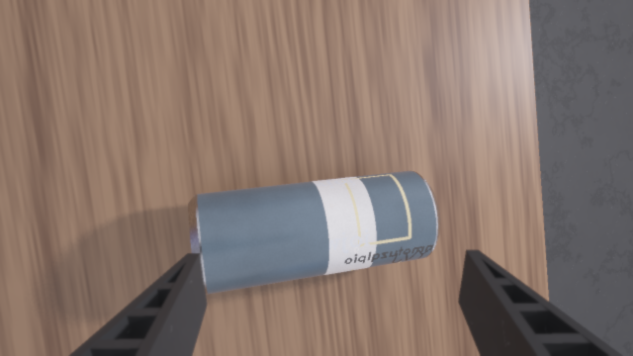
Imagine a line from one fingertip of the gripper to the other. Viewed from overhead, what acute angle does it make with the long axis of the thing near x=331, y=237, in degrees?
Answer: 4 deg
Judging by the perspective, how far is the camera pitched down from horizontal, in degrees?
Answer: 75 deg
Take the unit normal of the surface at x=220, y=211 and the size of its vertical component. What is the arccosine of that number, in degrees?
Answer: 45 deg
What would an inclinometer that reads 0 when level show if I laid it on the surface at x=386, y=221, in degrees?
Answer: 8 deg
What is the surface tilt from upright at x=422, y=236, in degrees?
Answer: 73 deg
